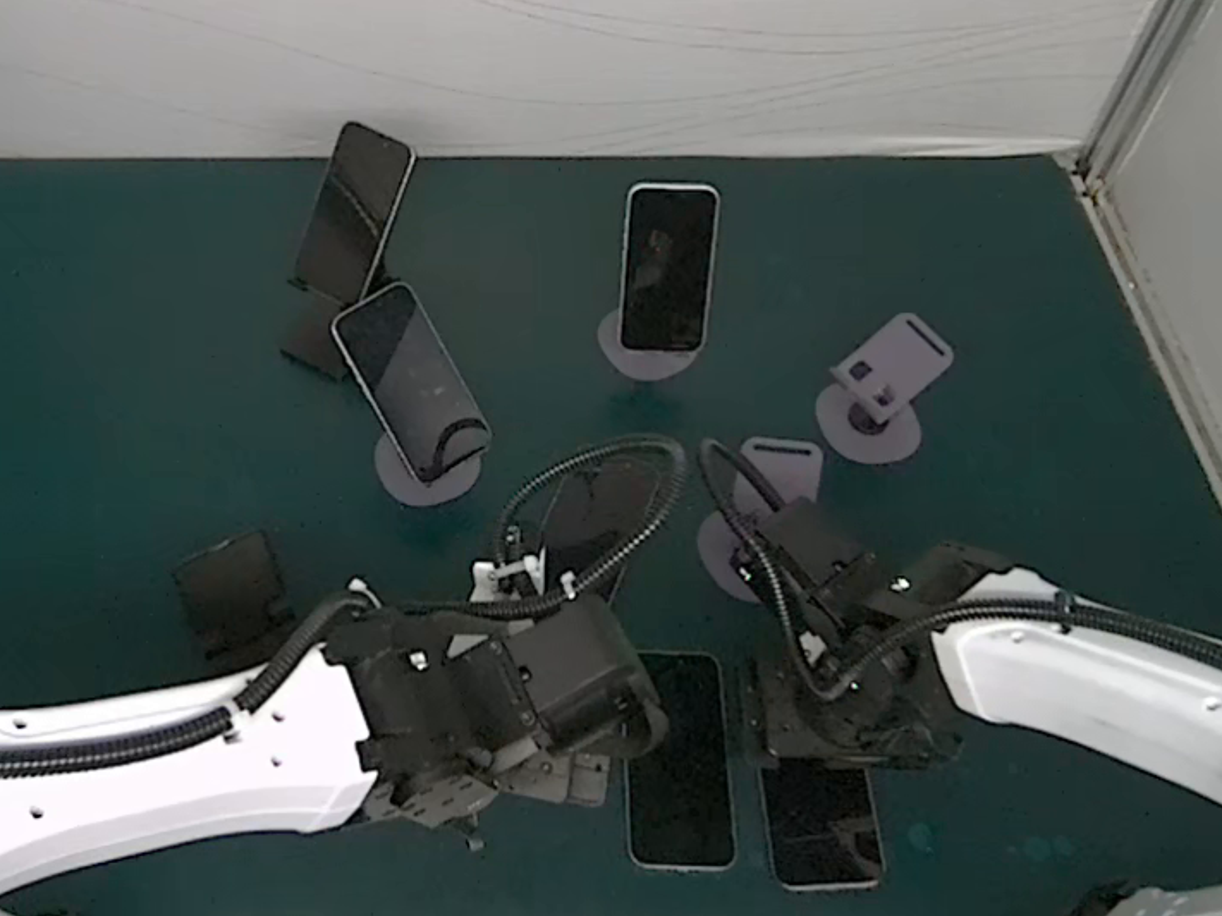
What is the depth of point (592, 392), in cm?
111.2
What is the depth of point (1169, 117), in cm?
119.4
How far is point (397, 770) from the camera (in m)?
0.516
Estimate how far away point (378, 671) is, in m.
0.550
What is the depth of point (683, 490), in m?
0.614
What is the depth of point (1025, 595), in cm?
61.4
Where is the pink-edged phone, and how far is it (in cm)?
(573, 512), 99.0 cm
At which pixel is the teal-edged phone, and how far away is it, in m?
(678, 820), 0.873 m
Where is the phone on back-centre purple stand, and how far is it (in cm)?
(389, 337), 94.9 cm
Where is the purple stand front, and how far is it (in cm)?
(870, 413), 99.6 cm
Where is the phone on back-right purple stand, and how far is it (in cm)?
(669, 275), 102.4 cm
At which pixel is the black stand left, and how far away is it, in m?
(227, 586), 0.843 m
